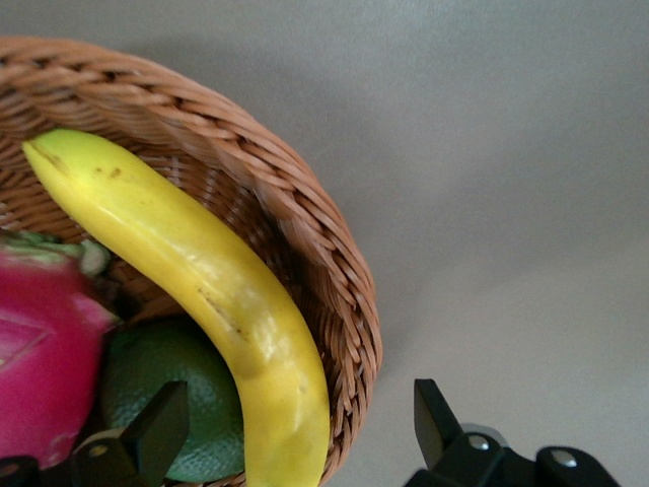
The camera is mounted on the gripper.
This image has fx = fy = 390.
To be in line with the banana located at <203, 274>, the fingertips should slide 3.6 centimeters to the left.
